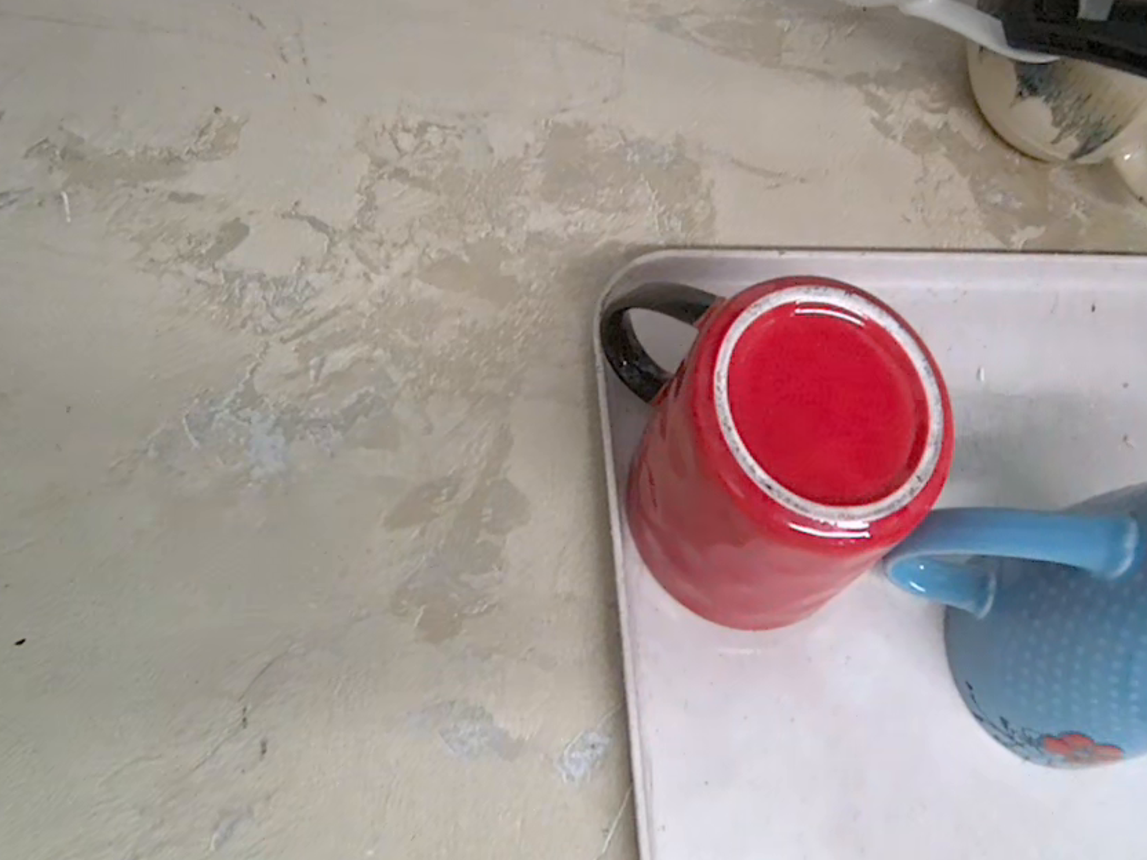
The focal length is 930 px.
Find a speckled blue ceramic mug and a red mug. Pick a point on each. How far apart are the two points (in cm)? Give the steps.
Speckled blue ceramic mug: at (1138, 618), depth ~ 25.6 cm
Red mug: at (789, 469), depth ~ 24.7 cm
Gap in the image plane ~ 10.5 cm
Depth gap = 25.6 - 24.7 = 0.9 cm
Straight-line distance = sqrt(gap in the image plane**2 + depth gap**2) = sqrt(10.5**2 + 0.9**2) = 10.5 cm
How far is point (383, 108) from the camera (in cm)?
34.9
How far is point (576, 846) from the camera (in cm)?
28.7
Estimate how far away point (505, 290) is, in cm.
33.7
